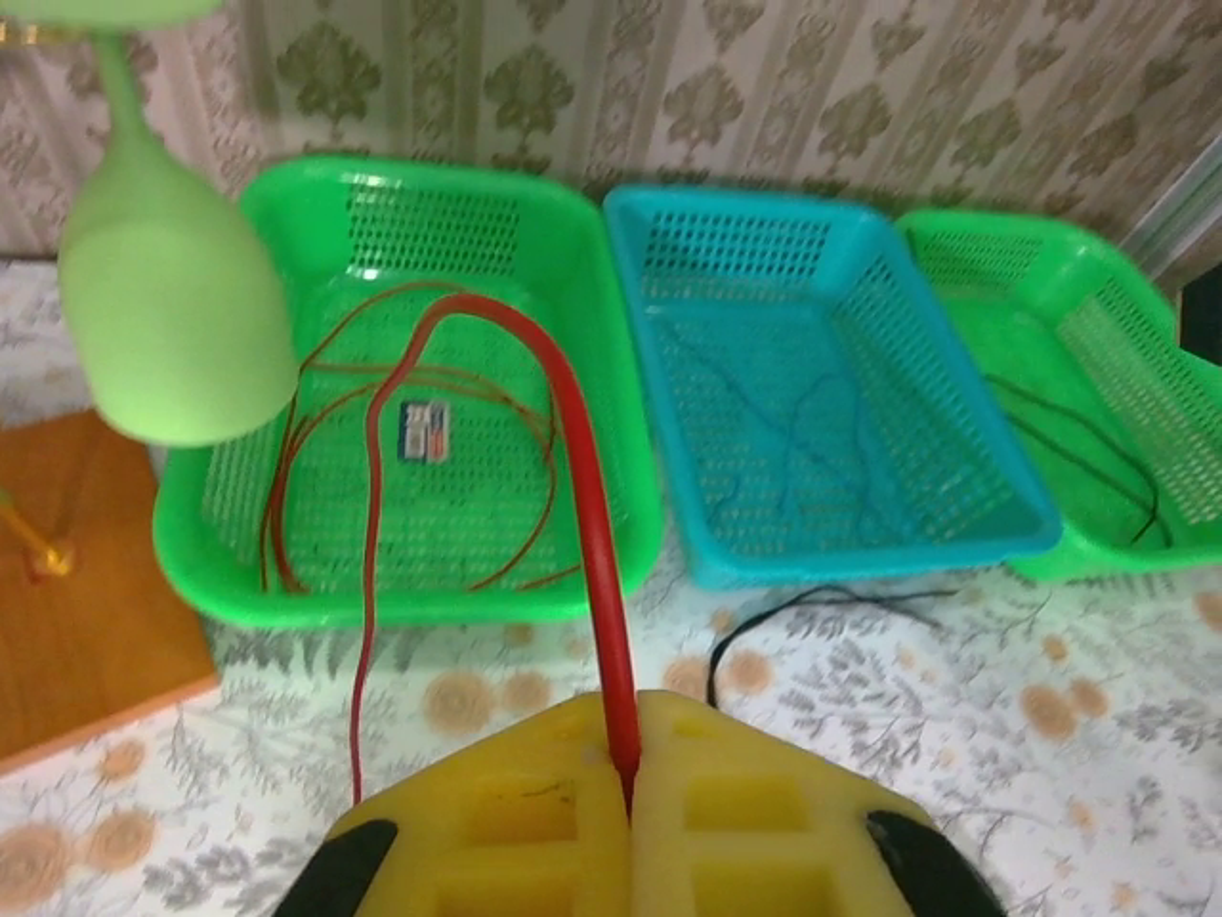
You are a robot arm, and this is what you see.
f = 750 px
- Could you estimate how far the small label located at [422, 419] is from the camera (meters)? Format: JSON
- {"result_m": 0.549}
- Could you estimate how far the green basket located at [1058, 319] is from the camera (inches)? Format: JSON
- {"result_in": 30.3}
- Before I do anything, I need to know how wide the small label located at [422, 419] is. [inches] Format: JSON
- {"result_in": 1.3}
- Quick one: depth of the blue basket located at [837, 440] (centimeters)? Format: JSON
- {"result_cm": 62.7}
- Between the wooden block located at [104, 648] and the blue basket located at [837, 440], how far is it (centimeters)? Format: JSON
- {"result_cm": 53.1}
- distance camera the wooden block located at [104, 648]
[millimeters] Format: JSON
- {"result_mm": 402}
